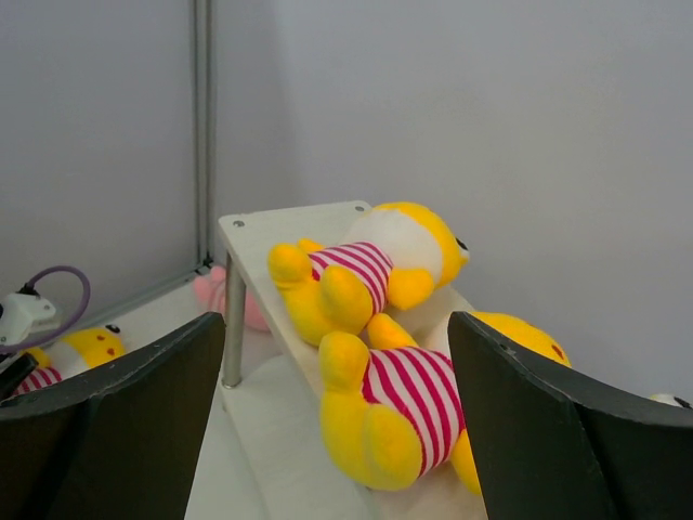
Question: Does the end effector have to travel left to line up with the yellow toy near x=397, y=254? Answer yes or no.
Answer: No.

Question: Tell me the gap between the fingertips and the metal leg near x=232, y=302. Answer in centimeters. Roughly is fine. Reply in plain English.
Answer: The separation between the fingertips and the metal leg near x=232, y=302 measures 41 centimeters.

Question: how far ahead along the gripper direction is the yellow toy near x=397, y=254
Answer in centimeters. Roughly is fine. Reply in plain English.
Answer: The forward offset of the yellow toy near x=397, y=254 from the gripper's fingertips along the gripper's axis is 16 centimeters.

